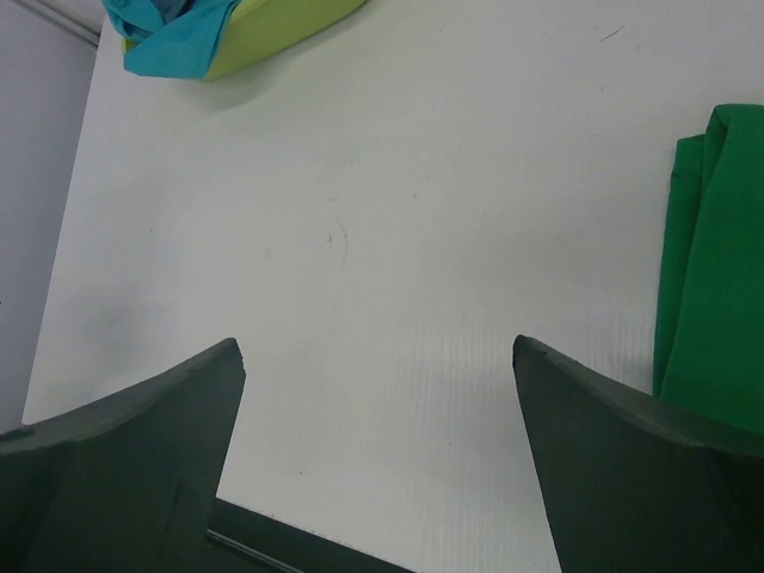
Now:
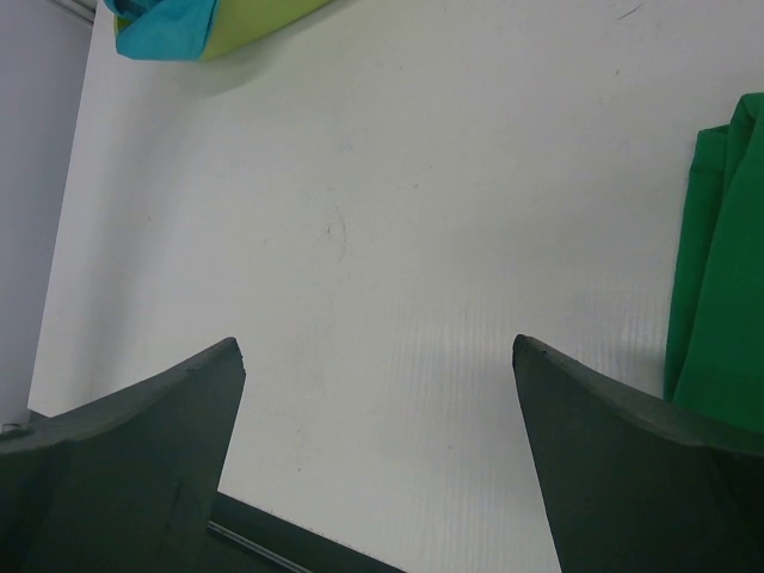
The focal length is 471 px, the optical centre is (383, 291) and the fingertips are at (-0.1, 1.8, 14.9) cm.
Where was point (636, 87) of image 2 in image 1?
[620, 102]
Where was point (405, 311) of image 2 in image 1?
[405, 316]
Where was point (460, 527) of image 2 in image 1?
[460, 524]
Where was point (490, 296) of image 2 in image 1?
[487, 303]
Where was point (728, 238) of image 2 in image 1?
[707, 237]
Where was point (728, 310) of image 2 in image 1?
[709, 311]
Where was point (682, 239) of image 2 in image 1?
[665, 240]
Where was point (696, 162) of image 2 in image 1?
[677, 168]
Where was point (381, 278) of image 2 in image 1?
[382, 285]
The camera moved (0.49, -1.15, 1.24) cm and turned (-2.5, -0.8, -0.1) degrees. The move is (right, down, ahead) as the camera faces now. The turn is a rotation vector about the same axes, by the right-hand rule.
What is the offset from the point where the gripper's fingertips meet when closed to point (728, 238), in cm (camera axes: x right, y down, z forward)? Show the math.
Match in image 1: (707, 237)
Lens distortion: small
Corrected for the turn = (707, 237) rotated by (2.5, 0.8, 0.1) degrees = (719, 216)
Disparity in y = 216 - 238 = -22 px
Pixels from centre = 216 - 291 = -75 px
Depth = (focal length × move down - pixels from centre × move ahead) / disparity = (471 × (-1.15) - (-75) × 1.24) / (-22) = (-541.65 - (-93)) / (-22) = -448.65 / (-22) = 20.4 cm
Right of the camera ≈ 15.2 cm
Down from the camera ≈ -2.3 cm
From the fingertips = (right, down, depth) - fingertips = (15.2, -2.3, 20.4) - (-0.1, 1.8, 14.9) = (15.3, -4.1, 5.5) cm
Between the fingers? no
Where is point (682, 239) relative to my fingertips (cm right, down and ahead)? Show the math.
Match in image 1: (665, 240)
Lens distortion: small
Corrected for the turn = (665, 240) rotated by (2.5, 0.8, 0.1) degrees = (676, 219)
Disparity in y = 219 - 239 = -20 px
Pixels from centre = 219 - 291 = -72 px
Depth = (focal length × move down - pixels from centre × move ahead) / disparity = (471 × (-1.15) - (-72) × 1.24) / (-20) = (-541.65 - (-89.28)) / (-20) = -452.37 / (-20) = 22.6 cm
Right of the camera ≈ 14.5 cm
Down from the camera ≈ -2.5 cm
From the fingertips = (right, down, depth) - fingertips = (14.5, -2.5, 22.6) - (-0.1, 1.8, 14.9) = (14.6, -4.3, 7.7) cm
Between the fingers? no
